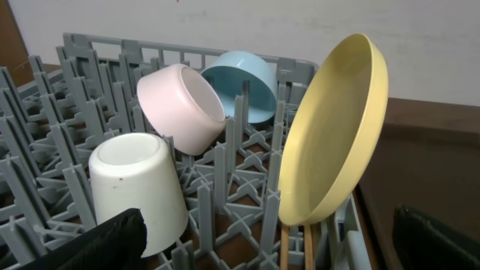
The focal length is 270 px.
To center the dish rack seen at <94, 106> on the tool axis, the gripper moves 19.6 centimeters to the left and 4.0 centimeters down.
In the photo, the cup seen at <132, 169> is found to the left of the gripper.
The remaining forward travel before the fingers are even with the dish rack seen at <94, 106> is 21.0 centimeters.
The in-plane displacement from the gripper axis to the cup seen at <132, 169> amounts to 9.7 centimeters to the left and 4.1 centimeters down.
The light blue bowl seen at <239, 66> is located 27.2 centimeters from the end effector's fingertips.
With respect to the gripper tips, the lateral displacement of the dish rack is 19.6 centimeters to the left.
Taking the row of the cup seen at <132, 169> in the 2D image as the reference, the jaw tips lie below it.
